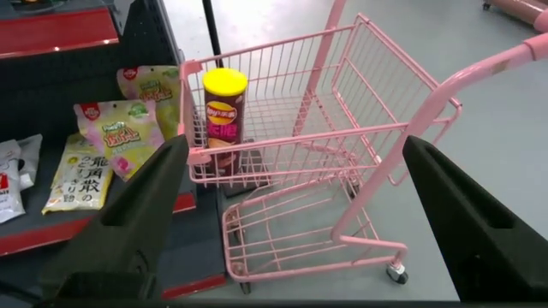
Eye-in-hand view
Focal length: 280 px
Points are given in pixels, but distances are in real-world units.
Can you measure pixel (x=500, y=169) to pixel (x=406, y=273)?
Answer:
about 860 mm
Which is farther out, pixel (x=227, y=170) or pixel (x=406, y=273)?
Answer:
pixel (x=406, y=273)
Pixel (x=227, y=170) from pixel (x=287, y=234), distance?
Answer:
about 702 mm
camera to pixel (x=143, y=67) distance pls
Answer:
about 687 mm
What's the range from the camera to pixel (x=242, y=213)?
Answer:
about 1183 mm
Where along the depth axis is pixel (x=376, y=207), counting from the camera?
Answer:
about 1242 mm
